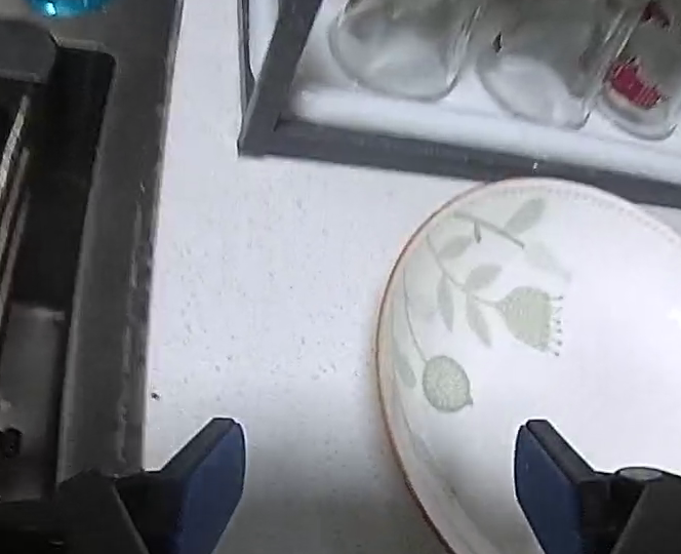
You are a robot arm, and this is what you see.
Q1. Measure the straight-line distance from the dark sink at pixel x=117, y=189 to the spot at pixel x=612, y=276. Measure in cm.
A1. 20.0 centimeters

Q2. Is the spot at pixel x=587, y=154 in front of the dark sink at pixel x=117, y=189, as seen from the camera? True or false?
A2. False

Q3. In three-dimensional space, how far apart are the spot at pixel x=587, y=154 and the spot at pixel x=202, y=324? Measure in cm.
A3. 19.5 centimeters

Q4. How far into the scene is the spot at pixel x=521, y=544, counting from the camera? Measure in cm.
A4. 24.4 centimeters

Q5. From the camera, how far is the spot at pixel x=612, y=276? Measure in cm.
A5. 30.7 centimeters

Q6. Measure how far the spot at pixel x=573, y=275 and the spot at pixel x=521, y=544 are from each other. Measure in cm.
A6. 11.5 centimeters

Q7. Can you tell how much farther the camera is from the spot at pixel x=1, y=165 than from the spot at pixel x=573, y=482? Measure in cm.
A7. 16.5 centimeters

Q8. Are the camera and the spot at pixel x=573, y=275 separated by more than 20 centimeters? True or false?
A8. True

